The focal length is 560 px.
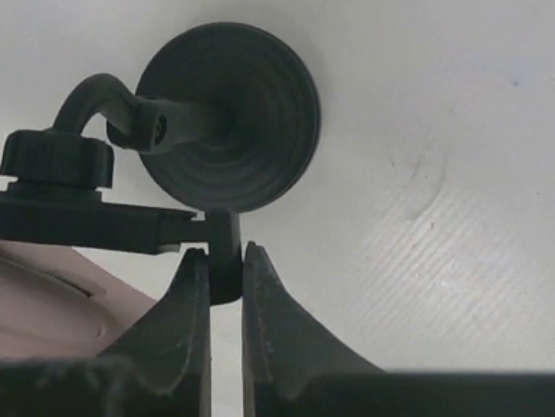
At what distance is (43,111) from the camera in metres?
0.35

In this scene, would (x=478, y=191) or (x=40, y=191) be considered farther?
(x=478, y=191)

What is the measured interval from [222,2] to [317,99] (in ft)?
0.28

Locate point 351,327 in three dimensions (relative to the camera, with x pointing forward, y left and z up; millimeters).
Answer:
(336, -43, -69)

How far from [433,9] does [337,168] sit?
104 millimetres

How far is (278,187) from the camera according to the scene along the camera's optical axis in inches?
12.63

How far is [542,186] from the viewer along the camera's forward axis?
0.32m

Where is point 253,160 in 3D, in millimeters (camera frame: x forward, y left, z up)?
(317, 14, 27)

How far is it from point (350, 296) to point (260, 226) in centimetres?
6.7

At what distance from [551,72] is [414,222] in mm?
109

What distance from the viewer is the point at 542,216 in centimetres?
31.8

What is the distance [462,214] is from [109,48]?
23.5 cm

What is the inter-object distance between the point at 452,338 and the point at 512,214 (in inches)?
3.04

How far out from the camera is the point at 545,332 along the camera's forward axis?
32.2 cm

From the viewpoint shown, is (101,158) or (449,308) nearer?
(101,158)

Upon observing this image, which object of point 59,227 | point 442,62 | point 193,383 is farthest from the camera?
point 442,62

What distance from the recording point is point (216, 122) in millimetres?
305

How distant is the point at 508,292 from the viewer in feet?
1.06

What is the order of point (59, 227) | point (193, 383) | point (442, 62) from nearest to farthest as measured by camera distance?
point (193, 383)
point (59, 227)
point (442, 62)

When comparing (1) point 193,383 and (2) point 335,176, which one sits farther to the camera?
(2) point 335,176

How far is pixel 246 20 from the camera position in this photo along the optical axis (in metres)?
0.33

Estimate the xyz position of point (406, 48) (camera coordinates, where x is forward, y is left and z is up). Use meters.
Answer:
(0.321, -0.073, 0.091)

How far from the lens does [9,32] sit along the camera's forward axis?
1.156ft
